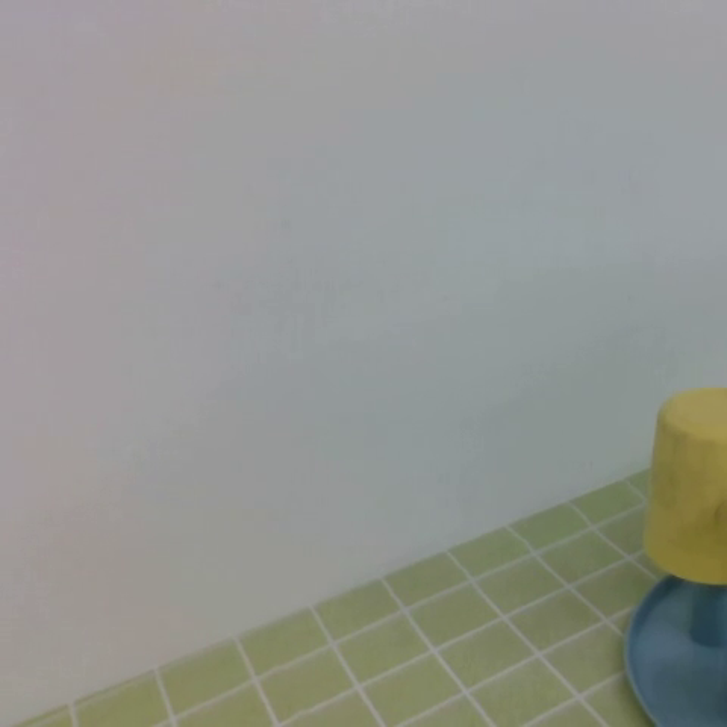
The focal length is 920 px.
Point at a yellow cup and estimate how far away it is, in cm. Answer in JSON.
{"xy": [715, 439], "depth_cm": 44.5}
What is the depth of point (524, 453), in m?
0.63
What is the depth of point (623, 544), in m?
0.61
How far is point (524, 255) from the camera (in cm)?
56.3
